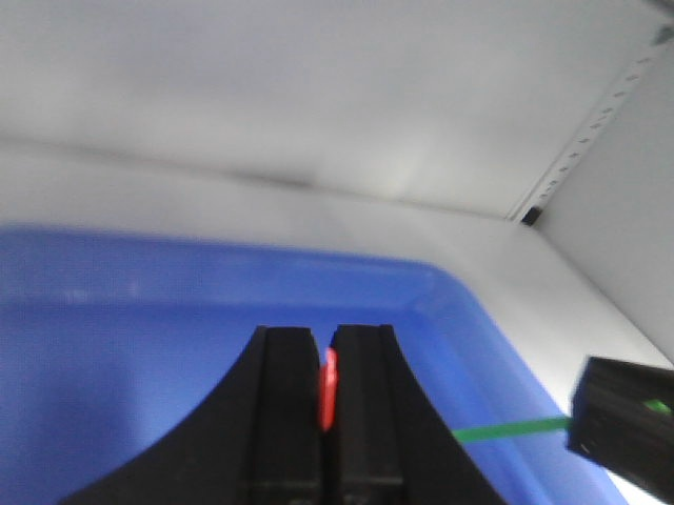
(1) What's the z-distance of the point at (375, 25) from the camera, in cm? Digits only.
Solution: 41.2
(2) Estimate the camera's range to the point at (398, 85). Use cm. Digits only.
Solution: 45.6
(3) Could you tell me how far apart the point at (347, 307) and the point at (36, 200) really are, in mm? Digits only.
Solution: 208
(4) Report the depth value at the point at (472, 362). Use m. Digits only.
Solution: 0.351
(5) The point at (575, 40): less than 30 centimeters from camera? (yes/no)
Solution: No
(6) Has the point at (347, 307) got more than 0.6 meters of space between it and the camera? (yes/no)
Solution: No
